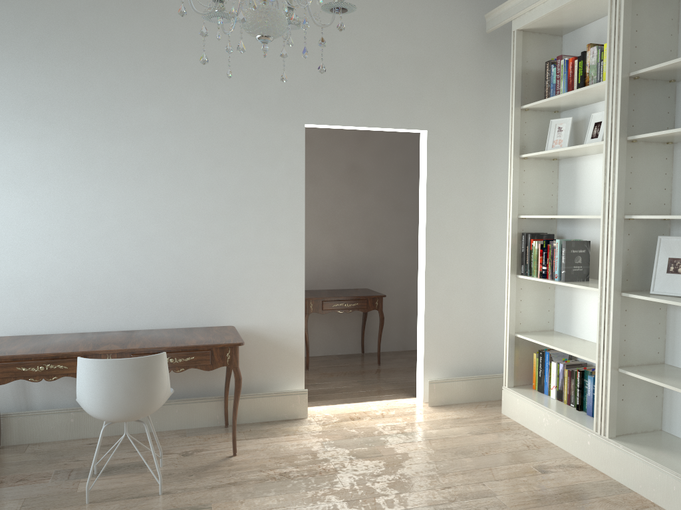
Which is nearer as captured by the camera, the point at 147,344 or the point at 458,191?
the point at 147,344

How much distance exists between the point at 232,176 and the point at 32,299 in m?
1.44

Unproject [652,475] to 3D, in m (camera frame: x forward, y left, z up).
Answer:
(2.86, -1.51, -1.07)

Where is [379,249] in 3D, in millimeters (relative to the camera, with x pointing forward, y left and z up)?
(5932, -391, 57)

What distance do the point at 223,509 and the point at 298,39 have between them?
2898mm

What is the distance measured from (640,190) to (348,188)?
3.07 metres

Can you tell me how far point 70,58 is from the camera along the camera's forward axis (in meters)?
3.56

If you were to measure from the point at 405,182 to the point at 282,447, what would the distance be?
3.25 metres

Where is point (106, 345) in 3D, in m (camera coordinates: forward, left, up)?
(3.24, 1.28, -0.50)

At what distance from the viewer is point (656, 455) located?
2929 millimetres

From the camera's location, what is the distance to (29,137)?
352 cm

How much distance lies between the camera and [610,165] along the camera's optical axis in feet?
10.2

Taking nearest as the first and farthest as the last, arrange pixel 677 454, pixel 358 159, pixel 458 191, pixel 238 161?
1. pixel 677 454
2. pixel 238 161
3. pixel 458 191
4. pixel 358 159

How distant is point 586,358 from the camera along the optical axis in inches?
133

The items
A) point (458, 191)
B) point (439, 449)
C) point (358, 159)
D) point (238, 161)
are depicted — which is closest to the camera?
point (439, 449)

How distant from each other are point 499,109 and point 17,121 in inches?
128

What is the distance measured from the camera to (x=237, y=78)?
3845 mm

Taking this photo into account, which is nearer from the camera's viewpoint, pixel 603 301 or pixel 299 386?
pixel 603 301

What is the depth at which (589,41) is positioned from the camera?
12.5 ft

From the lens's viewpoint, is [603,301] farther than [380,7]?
No

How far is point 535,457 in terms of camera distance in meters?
3.39

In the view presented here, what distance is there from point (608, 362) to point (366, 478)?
143 centimetres

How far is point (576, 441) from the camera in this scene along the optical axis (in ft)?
11.1
